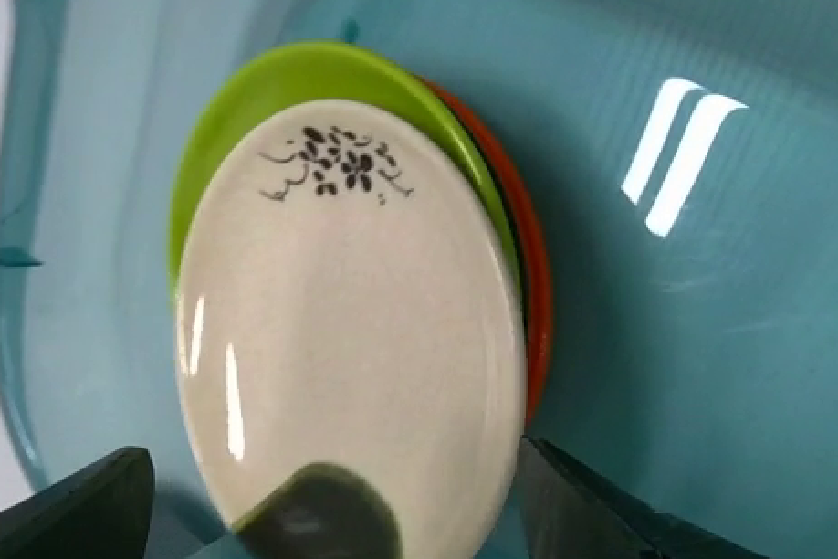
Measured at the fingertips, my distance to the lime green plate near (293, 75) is 120 millimeters.
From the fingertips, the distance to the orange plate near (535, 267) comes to 77 millimeters.
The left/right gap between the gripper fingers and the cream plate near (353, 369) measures 4 millimeters to the right.
